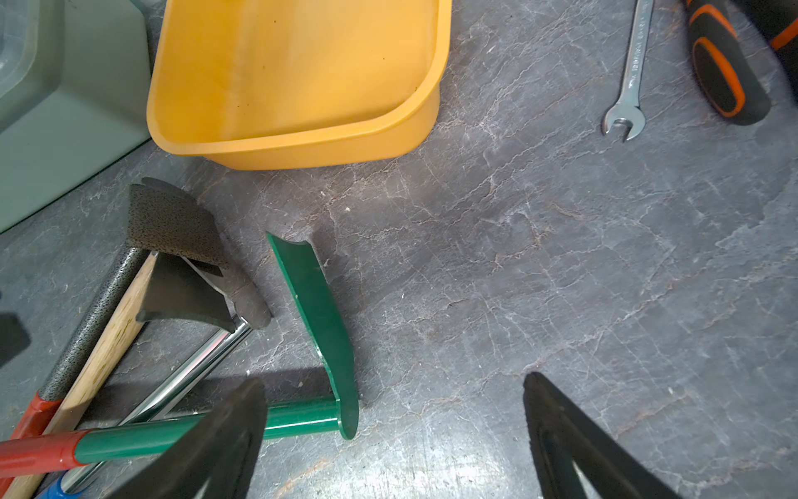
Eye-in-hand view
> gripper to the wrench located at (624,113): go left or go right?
Right
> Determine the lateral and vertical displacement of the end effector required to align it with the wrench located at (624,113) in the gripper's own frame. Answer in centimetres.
16 centimetres right, then 8 centimetres up
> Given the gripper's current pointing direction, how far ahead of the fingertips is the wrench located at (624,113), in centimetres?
About 15 centimetres
